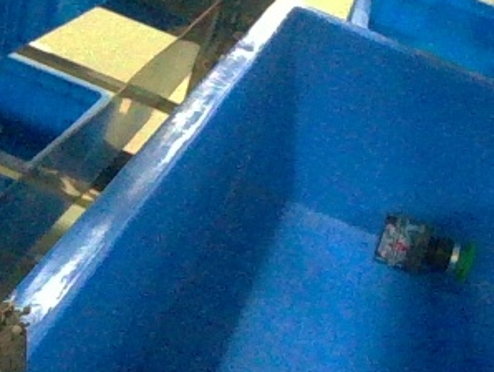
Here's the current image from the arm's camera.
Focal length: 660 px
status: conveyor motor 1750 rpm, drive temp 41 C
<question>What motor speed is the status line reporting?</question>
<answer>1750 rpm</answer>
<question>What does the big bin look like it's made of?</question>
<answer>Probably plastic</answer>
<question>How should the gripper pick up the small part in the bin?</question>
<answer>Grip it gently across its dark boxy body and keep the fingers clear of the bin wall.</answer>
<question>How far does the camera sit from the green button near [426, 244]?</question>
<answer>Estimated at 569 mm.</answer>
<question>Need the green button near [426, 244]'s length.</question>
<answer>About 80 mm, I think.</answer>
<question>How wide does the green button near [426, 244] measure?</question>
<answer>It measures about 40 mm.</answer>
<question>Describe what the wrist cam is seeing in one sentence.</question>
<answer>A blue bin seen from above at an angle, with a small dark part with a green end lying inside near the right edge, and more blue bins and pale yellow areas behind a see-through piece at the upper left.</answer>
